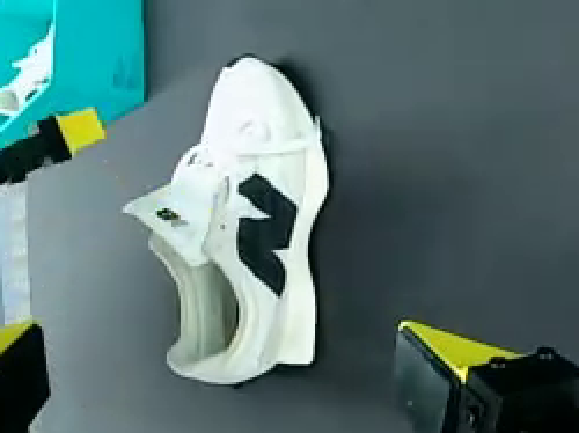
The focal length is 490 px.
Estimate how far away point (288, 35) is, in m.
0.466
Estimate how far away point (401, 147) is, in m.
0.365
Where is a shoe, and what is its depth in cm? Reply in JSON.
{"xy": [239, 207], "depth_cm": 38.8}
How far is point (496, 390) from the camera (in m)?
0.060
